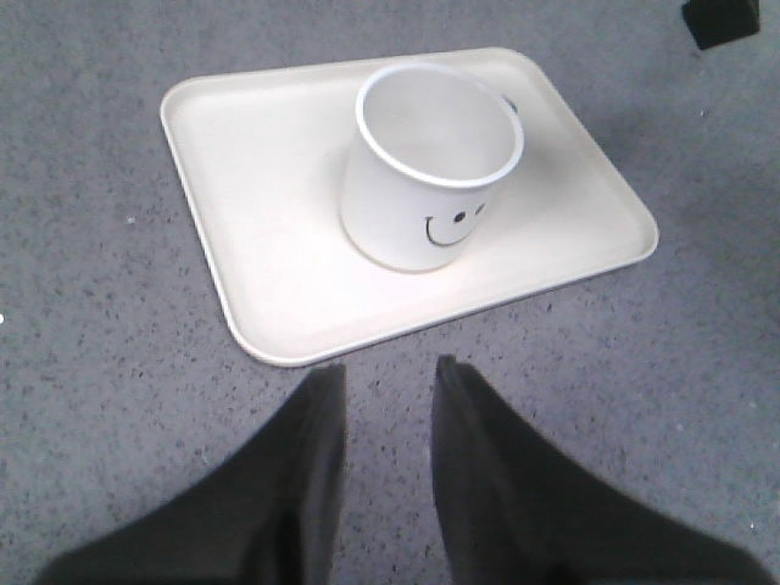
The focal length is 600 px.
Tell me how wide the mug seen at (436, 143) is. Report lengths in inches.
about 3.2 in
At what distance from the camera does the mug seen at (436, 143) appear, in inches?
about 15.2 in
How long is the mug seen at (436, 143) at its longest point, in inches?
about 4.7 in
